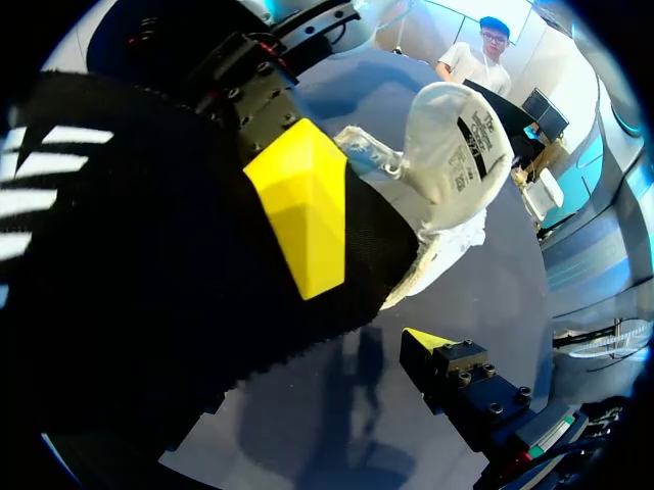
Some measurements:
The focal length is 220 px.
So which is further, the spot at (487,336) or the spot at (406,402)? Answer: the spot at (487,336)
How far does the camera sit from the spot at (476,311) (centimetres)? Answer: 20.1 cm
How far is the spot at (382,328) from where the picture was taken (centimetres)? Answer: 18.9 cm
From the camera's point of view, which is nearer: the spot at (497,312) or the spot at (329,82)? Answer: the spot at (497,312)
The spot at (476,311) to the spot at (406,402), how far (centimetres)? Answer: 13.2 cm
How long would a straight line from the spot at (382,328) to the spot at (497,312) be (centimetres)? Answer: 16.6 cm
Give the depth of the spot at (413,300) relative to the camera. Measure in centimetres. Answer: 20.1 cm
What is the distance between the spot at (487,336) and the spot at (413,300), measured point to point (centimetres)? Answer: 12.1 cm
